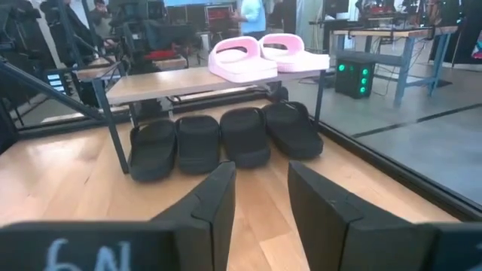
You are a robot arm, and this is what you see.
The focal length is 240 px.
what sideways move puts the gripper in line with the pink slide at <242, 67>?
left 0.009m
Where does the black slide at <243, 123> sit laterally compared with the fingertips?
left 0.005m
what is distance of the black slide at <243, 123> to the camera
1. 0.287m
2. 0.542m
2
What forward advance puts the fingertips level with the pink slide at <242, 67>?
1. 0.646m
2. 0.180m
3. 0.341m
4. 1.223m
3
